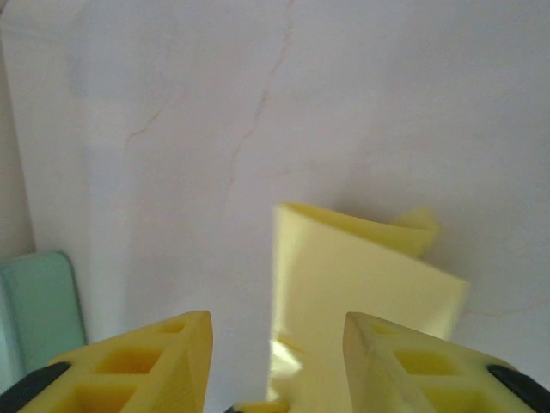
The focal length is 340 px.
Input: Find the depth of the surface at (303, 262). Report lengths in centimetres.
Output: 21.3
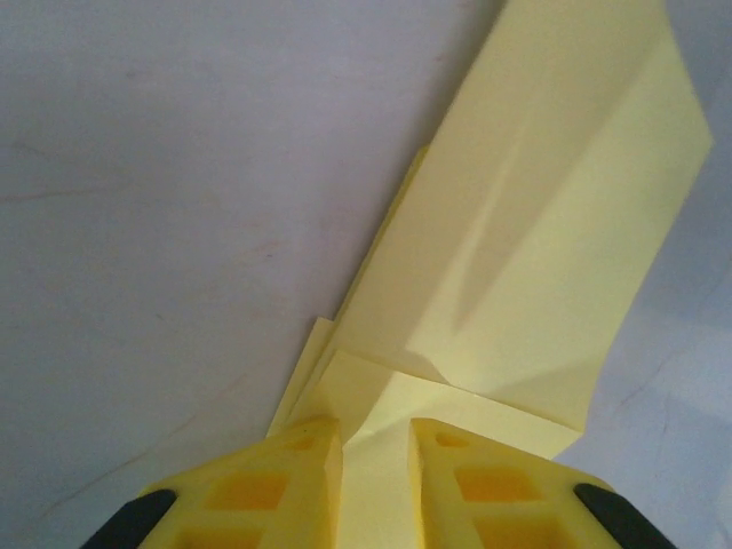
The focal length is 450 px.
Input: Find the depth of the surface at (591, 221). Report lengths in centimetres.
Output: 12.8
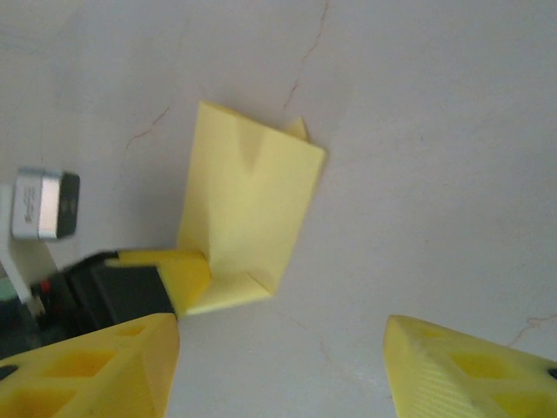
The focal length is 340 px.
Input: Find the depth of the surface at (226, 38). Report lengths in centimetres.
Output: 23.5
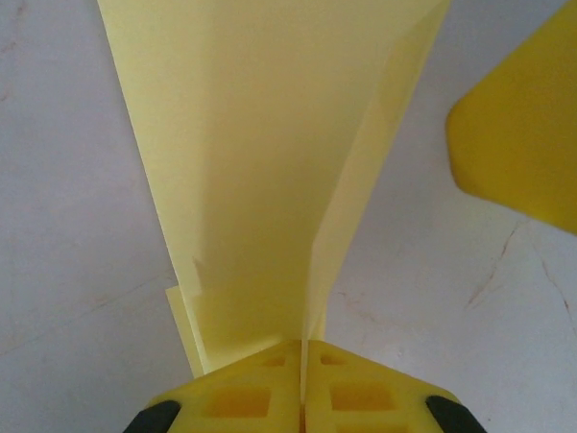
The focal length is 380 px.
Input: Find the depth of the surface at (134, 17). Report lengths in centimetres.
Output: 9.6
